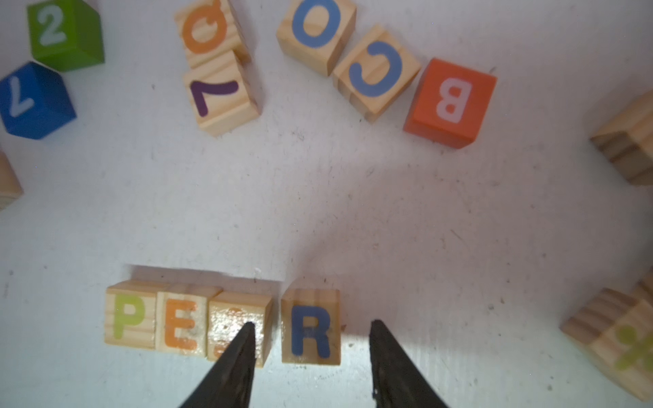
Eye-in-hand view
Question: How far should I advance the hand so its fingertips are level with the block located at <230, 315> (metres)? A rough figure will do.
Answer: Counting only the direction the gripper points, the block located at <230, 315> is ahead of the jaw tips by 0.02 metres.

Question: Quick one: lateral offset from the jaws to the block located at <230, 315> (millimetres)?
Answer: Measured sideways from the fingers, the position of the block located at <230, 315> is 45 millimetres left.

